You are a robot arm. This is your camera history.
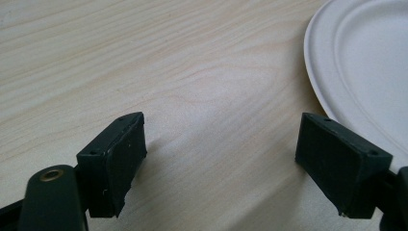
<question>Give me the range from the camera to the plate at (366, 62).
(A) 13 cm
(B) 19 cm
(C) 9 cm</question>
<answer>A</answer>
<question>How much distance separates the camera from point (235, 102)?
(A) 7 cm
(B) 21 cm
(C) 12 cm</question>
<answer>C</answer>
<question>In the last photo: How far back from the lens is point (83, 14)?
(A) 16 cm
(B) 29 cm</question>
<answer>A</answer>
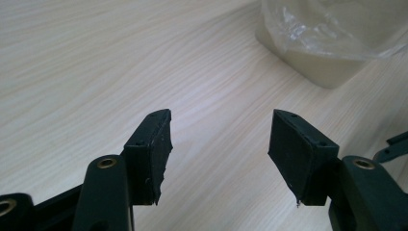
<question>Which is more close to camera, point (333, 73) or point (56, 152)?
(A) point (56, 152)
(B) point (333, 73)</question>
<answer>A</answer>
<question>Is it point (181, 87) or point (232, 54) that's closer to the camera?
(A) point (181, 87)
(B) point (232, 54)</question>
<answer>A</answer>
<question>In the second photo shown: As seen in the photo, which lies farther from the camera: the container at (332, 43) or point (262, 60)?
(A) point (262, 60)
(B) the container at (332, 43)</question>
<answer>A</answer>
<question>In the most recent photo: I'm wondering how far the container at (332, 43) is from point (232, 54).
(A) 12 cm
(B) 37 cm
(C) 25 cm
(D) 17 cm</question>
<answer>A</answer>
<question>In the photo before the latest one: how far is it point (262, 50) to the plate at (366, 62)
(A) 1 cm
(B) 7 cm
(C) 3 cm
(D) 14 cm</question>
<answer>B</answer>
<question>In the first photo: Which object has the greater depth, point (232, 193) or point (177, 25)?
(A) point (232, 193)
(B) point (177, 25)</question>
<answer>B</answer>
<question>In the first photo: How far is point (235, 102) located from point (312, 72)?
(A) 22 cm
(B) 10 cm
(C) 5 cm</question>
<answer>C</answer>
